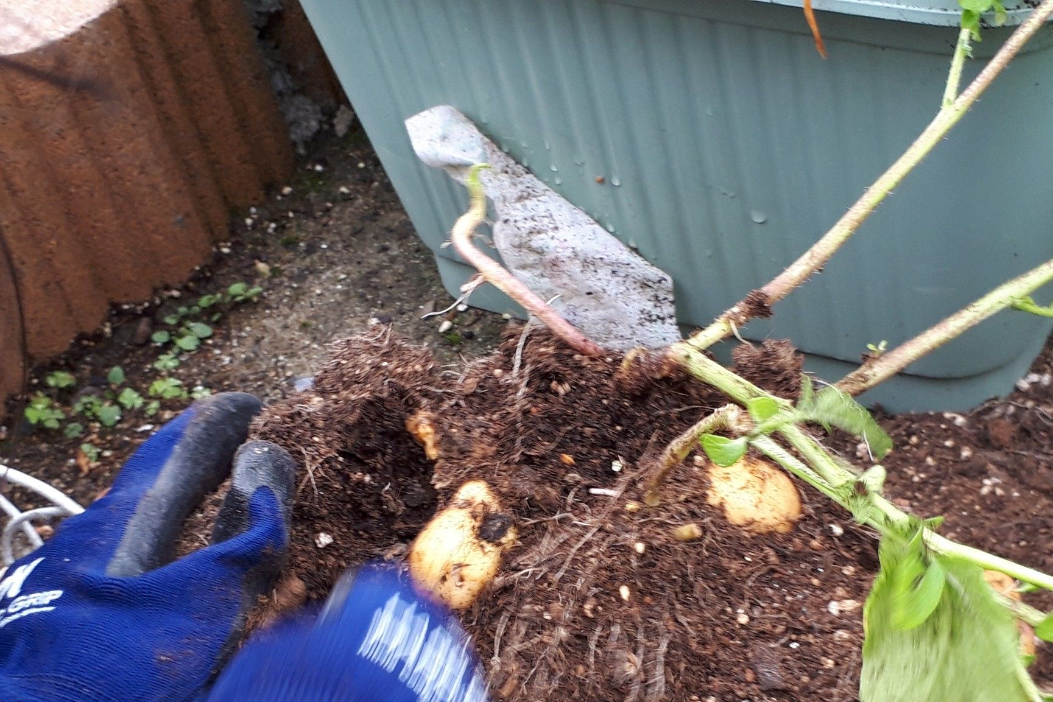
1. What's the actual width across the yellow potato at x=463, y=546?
1.7 inches.
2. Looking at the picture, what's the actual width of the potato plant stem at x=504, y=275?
0.4 inches.
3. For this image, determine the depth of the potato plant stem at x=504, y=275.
28.9 inches.
